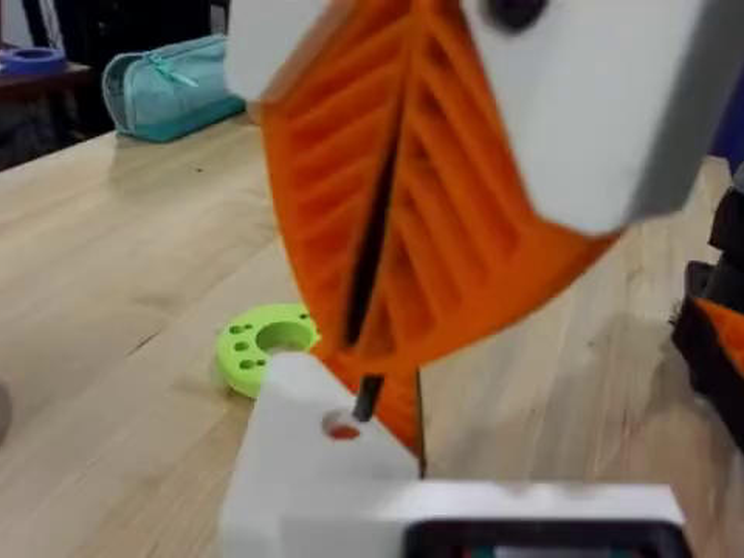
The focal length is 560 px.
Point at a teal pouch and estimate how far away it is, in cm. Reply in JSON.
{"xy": [174, 86], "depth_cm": 65.7}
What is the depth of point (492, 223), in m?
0.108
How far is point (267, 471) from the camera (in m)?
0.112
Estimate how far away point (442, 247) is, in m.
0.115
